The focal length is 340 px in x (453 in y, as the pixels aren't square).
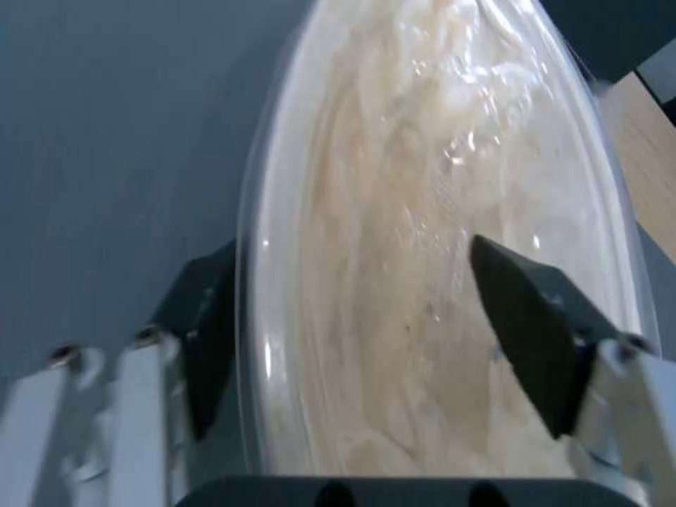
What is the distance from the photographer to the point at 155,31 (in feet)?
0.483

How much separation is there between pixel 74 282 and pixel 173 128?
57mm

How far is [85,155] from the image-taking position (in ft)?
0.400

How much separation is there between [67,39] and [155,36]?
3.1cm

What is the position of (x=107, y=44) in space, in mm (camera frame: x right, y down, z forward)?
(-90, -62, 136)

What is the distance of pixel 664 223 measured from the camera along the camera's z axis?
0.381 metres

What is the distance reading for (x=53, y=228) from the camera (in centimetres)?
11.2

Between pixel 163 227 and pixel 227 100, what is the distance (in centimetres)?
5.4

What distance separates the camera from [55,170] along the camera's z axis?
116mm

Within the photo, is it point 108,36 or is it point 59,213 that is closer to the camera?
point 59,213

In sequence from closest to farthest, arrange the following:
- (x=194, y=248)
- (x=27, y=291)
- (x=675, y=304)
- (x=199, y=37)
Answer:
(x=27, y=291) → (x=194, y=248) → (x=199, y=37) → (x=675, y=304)

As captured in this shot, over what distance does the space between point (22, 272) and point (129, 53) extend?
0.245ft

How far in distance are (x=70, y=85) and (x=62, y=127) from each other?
0.014 m

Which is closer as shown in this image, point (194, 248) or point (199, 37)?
point (194, 248)

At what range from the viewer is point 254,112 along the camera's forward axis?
160 mm

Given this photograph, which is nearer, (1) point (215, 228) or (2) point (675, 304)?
(1) point (215, 228)

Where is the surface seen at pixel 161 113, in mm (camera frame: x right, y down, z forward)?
(-71, -43, 139)

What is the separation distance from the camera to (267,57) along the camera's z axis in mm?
173

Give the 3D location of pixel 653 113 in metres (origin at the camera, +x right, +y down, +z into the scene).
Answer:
(0.447, -0.148, 0.480)

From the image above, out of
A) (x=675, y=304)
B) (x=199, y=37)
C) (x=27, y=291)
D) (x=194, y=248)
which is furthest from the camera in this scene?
(x=675, y=304)

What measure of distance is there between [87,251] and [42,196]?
0.019 metres

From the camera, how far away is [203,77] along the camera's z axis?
0.501 ft

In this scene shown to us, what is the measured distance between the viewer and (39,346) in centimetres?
10.3
